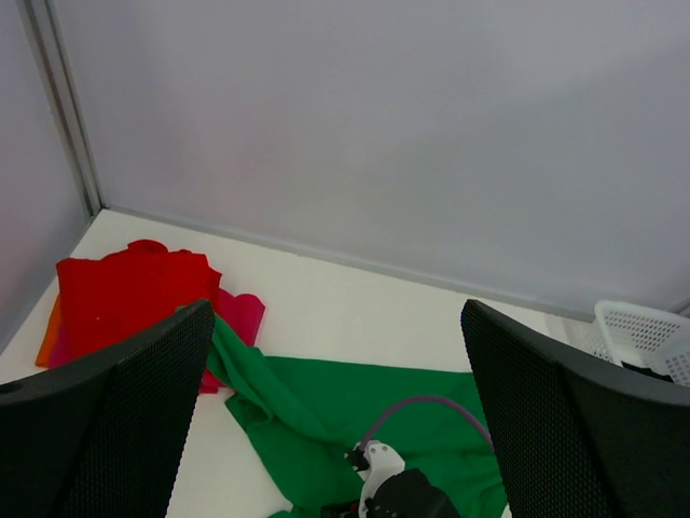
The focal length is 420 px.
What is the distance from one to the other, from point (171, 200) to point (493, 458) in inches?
27.21

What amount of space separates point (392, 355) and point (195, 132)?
485 mm

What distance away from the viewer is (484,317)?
0.133 meters

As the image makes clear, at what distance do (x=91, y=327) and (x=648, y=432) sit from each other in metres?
0.607

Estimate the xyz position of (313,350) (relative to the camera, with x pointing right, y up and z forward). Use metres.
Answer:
(-0.054, -0.146, 0.698)

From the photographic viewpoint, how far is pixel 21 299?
639mm

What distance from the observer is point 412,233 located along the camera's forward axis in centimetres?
77.5

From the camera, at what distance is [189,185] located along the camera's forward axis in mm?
738

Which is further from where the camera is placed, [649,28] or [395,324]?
[395,324]

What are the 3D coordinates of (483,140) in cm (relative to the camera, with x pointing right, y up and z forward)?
(20.2, 17.7, 62.1)

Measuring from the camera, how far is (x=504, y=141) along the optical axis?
2.026ft

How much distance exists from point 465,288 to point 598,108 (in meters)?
0.405

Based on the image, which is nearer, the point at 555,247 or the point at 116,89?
the point at 116,89

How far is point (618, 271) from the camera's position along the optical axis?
0.801 meters

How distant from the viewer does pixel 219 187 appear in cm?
73.6

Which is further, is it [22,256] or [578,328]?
[578,328]

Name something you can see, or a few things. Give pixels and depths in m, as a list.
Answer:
- magenta t-shirt (244, 312): 0.664 m
- red t-shirt (130, 291): 0.576 m

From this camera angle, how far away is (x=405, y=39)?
1.724 feet
